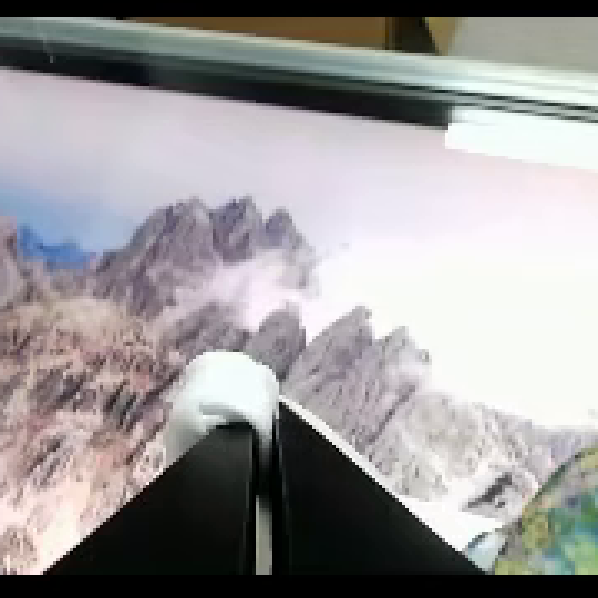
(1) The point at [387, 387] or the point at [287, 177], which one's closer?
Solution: The point at [387, 387].
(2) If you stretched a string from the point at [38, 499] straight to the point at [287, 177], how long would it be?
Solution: Approximately 0.458 m.
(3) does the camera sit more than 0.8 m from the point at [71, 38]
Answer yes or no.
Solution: Yes.
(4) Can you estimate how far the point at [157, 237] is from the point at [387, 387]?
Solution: Approximately 0.318 m.
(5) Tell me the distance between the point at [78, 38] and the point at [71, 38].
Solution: Approximately 0.011 m.
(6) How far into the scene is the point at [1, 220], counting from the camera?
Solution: Approximately 0.885 m.
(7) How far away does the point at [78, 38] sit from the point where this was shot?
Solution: Approximately 1.100 m.
